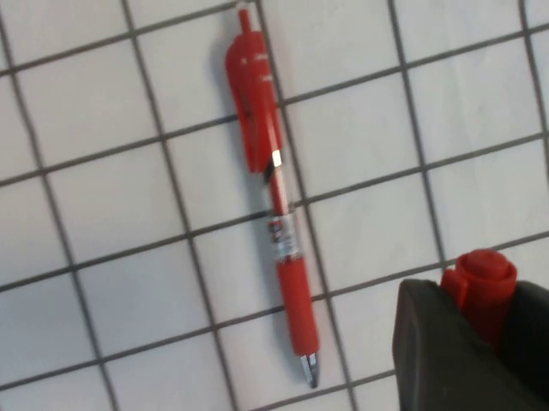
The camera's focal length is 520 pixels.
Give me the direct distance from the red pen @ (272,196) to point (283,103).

About 39 mm.

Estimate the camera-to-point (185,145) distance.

About 216 mm.

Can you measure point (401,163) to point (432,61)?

About 43 mm.

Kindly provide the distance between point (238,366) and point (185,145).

About 97 mm.

